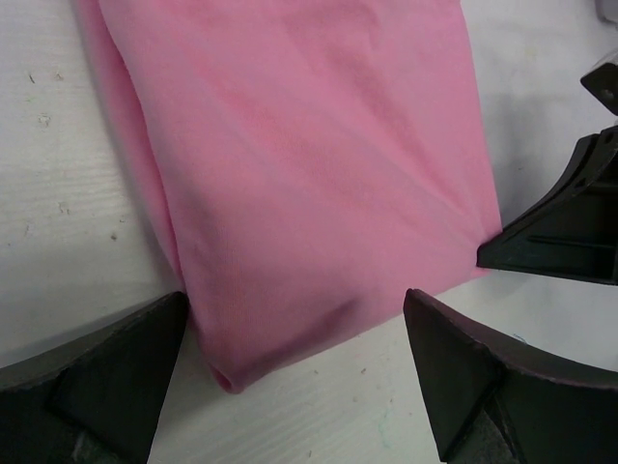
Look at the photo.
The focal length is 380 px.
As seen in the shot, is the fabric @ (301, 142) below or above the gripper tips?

The fabric @ (301, 142) appears above the gripper tips in the shot.

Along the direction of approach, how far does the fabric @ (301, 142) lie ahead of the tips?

6.5 cm more.

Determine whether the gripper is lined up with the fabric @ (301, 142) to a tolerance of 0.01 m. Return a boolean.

false

